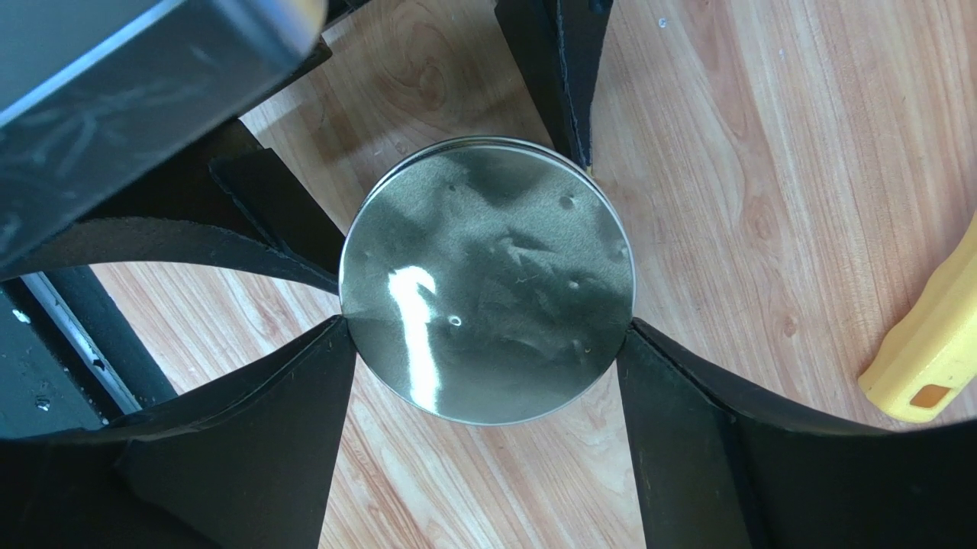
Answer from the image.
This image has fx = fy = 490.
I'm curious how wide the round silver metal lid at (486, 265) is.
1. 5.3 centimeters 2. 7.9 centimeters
2
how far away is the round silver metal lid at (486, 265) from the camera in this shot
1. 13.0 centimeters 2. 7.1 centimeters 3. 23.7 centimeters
1
